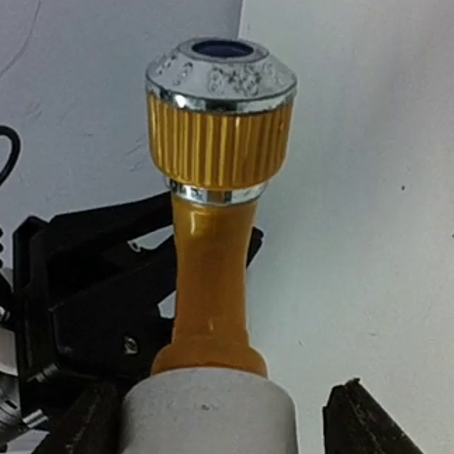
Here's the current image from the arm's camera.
Operator: what sideways move puts the gripper in line with the white fitting at (208,432) (cm)? Reply in plain English.
Robot: Lining my fingers up with the white fitting at (208,432) takes a sideways move of 0.5 cm to the left.
